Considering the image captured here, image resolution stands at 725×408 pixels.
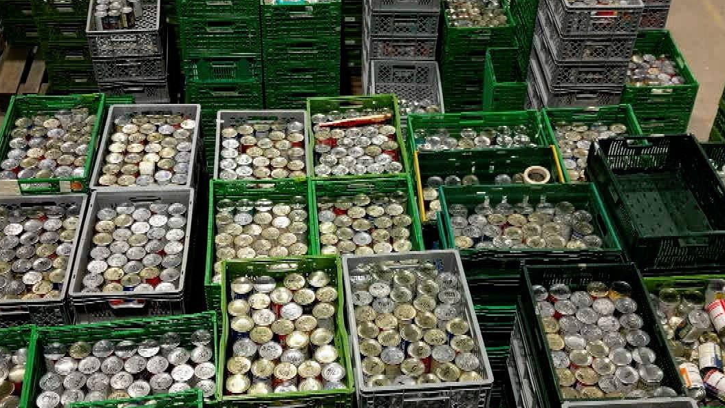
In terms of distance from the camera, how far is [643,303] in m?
3.95

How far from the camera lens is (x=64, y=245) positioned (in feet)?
15.0

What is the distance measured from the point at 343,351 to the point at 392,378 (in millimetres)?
291

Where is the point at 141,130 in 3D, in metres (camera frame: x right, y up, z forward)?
(-1.48, 0.49, 5.47)

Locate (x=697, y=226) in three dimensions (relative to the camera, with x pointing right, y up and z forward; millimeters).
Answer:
(1937, -136, 4774)

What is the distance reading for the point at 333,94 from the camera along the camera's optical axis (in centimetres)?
692

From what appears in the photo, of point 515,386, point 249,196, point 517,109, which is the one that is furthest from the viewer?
point 517,109

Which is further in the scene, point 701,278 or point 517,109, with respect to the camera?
point 517,109

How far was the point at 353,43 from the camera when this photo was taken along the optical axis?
814cm

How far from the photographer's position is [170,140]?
5.41 m

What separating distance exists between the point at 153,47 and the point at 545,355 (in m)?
4.23

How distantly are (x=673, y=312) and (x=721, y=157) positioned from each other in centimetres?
153

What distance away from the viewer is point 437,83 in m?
7.22

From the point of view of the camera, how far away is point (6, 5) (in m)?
8.13

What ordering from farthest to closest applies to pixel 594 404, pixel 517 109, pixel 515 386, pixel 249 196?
pixel 517 109, pixel 249 196, pixel 515 386, pixel 594 404

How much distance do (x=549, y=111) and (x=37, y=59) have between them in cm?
546

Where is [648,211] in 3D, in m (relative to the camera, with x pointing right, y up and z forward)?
(1.70, -0.05, 4.90)

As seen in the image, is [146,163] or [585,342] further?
[146,163]

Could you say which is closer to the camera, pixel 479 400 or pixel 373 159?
pixel 479 400

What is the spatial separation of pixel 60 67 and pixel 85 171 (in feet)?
9.21

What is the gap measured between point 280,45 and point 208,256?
266 cm

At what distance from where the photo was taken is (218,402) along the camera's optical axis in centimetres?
346

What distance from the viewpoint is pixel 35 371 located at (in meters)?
3.82
